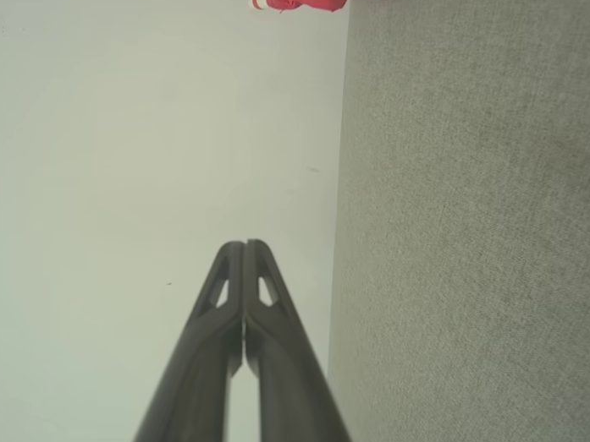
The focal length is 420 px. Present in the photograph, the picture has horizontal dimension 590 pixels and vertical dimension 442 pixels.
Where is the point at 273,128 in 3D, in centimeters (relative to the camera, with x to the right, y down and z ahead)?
(-3.3, -13.0, 59.3)

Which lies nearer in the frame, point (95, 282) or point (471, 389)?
point (471, 389)

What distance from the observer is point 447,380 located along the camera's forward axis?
0.766 feet

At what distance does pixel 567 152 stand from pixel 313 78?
1.517 ft

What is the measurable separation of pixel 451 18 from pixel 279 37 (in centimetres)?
37.8

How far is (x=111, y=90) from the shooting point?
1.711ft

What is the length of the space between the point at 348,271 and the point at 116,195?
1.147 ft

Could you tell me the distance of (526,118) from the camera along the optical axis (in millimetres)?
174

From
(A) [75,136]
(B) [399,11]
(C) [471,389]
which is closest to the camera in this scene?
(C) [471,389]

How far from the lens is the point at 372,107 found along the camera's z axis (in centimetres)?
33.4

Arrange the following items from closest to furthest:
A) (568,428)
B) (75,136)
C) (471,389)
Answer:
(568,428) < (471,389) < (75,136)

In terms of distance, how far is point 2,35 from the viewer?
0.469 m

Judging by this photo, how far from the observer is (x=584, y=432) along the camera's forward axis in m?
0.153

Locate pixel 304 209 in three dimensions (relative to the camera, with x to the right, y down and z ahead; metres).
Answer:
(0.012, -0.017, 0.644)

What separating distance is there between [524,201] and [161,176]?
0.484 metres

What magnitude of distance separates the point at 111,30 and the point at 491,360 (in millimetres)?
540

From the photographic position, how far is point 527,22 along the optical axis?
17.1 cm

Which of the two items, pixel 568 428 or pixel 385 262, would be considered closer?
pixel 568 428

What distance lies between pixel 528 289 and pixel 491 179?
0.168ft

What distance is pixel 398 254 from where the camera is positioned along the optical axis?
0.291m

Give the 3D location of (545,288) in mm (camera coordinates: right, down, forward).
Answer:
(98, 27, 168)

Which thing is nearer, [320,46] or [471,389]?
[471,389]

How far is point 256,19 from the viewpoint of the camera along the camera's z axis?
0.547 m
